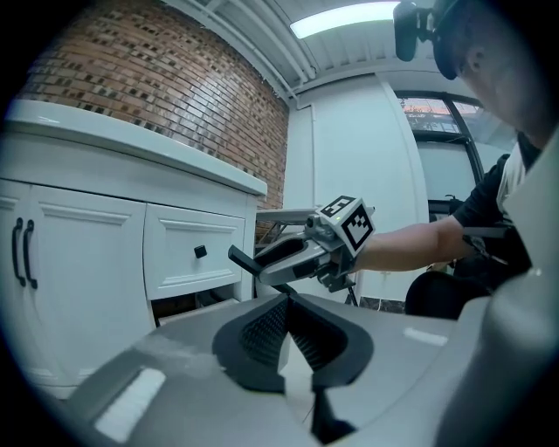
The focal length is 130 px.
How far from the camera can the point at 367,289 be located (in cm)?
83.5

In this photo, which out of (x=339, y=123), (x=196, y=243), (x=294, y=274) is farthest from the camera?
(x=339, y=123)

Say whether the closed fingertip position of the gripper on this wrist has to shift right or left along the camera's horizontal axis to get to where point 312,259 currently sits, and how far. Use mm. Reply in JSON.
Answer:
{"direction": "right", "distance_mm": 34}

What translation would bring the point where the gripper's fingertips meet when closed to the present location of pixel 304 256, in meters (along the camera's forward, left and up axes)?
(0.067, -0.024, 0.009)

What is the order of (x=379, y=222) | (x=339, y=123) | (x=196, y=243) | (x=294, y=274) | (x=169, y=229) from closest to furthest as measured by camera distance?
(x=294, y=274) < (x=169, y=229) < (x=196, y=243) < (x=379, y=222) < (x=339, y=123)

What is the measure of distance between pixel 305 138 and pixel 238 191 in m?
1.256

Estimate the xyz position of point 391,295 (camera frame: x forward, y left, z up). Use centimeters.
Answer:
(73.2, -81.3, -52.6)

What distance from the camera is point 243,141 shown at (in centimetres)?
94.0

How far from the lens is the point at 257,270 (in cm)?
17.7

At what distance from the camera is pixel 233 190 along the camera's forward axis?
403 mm

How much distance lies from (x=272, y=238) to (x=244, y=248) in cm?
69.1

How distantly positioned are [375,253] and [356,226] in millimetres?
92

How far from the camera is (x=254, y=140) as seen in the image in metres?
1.032

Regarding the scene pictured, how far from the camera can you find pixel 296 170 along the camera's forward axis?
129.4 centimetres

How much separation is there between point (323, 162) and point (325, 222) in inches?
45.45

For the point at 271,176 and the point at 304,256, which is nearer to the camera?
the point at 304,256

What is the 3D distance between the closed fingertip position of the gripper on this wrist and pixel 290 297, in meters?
0.013

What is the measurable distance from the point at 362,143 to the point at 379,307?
53.96 inches

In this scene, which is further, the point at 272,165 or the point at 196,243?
the point at 272,165

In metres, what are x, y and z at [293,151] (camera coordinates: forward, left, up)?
(1.335, -0.138, 0.801)

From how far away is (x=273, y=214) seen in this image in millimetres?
745

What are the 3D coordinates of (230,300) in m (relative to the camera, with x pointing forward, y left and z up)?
(0.419, 0.184, -0.276)

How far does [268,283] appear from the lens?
6.73 inches

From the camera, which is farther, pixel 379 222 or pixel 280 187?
pixel 280 187

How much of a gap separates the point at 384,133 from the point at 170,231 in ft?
5.136

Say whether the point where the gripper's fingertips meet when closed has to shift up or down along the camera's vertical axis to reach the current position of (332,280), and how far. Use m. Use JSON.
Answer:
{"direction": "down", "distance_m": 0.045}

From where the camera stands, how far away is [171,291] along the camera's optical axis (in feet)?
0.828
